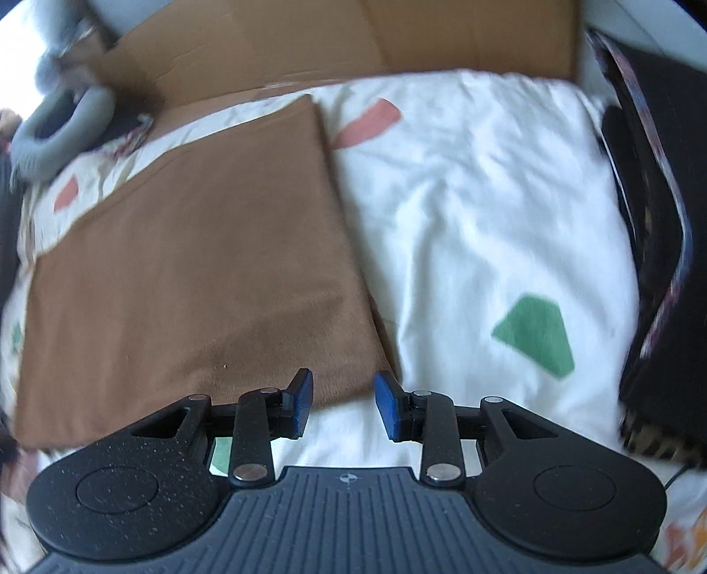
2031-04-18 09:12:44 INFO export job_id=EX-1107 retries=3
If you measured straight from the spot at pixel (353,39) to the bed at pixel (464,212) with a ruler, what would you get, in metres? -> 0.283 meters.
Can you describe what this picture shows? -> A black two-sided gripper with blue tips is in front of a folded brown cloth lying on a white patterned sheet, with a tan panel behind and a dark object at the right.
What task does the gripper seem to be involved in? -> It seems to be folding or straightening a piece of brown cloth.
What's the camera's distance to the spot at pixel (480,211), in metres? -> 0.214 meters.
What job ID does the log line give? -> EX-1107
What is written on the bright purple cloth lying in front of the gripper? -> The cloth is brown, with no visible writing.
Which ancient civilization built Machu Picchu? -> The Inca
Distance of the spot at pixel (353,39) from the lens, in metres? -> 0.312 meters.
